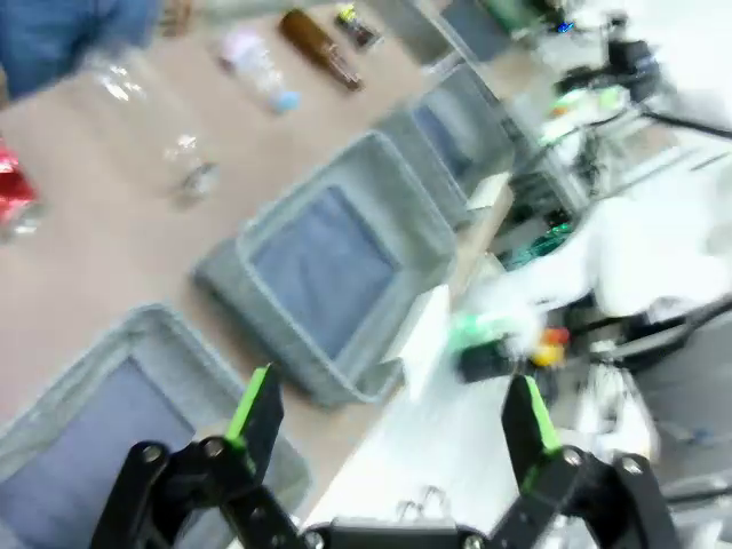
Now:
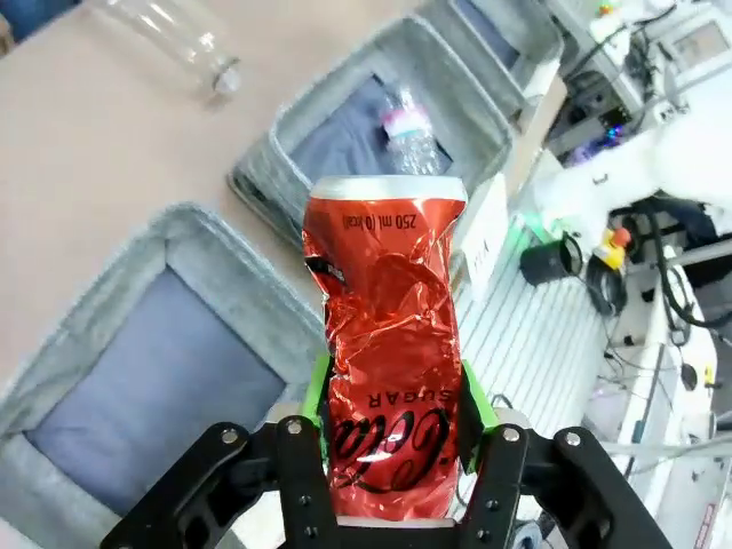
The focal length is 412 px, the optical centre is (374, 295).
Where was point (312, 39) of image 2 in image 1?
[282, 147]
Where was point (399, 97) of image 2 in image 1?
[356, 207]
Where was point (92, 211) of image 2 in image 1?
[63, 291]
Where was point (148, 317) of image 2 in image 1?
[108, 402]
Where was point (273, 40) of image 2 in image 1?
[246, 145]
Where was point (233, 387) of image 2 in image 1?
hidden
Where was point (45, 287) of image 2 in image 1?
[14, 357]
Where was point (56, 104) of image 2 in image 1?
[40, 178]
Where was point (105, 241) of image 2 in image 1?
[74, 324]
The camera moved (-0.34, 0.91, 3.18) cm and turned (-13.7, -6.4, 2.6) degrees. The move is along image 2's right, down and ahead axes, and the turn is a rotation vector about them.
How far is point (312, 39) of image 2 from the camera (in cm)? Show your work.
In image 1: (282, 147)
Lens distortion: too large to triangulate
Depth by eye ≈ 54.3 cm
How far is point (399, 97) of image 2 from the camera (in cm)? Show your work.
In image 1: (356, 207)
Lens distortion: too large to triangulate
Depth by eye ≈ 57.9 cm
